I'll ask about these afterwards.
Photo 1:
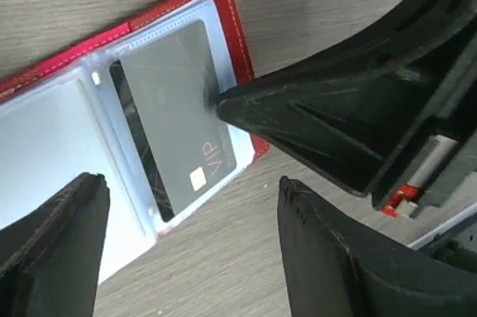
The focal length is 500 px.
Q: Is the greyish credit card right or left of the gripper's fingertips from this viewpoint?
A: Left
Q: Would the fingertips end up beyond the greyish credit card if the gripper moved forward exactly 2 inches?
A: No
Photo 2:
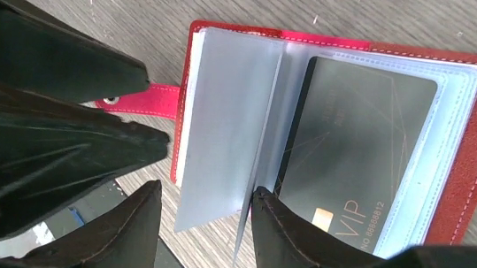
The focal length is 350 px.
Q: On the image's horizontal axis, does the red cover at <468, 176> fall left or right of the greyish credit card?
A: Right
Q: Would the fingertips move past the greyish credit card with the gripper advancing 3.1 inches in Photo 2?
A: Yes
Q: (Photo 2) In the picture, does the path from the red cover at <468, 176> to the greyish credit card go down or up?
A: Up
